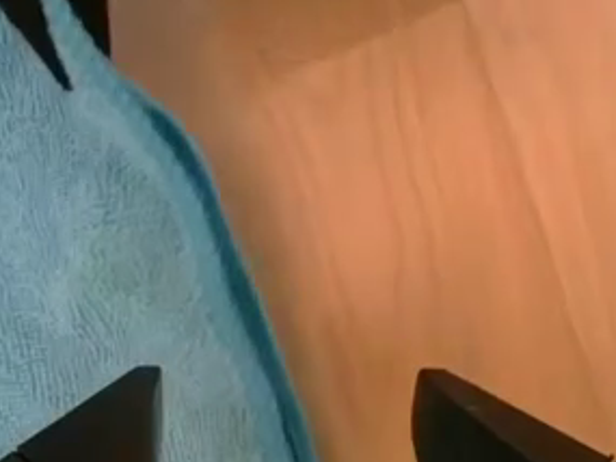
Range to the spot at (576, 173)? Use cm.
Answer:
roughly 13.5 centimeters
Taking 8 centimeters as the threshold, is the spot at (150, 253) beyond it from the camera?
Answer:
yes
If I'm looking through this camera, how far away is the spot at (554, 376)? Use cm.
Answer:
roughly 13.3 centimeters
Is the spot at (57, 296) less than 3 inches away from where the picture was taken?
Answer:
no
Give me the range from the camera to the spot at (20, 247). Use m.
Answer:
roughly 0.162 meters
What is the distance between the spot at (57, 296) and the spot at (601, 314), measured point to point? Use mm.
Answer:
roughly 115 millimeters
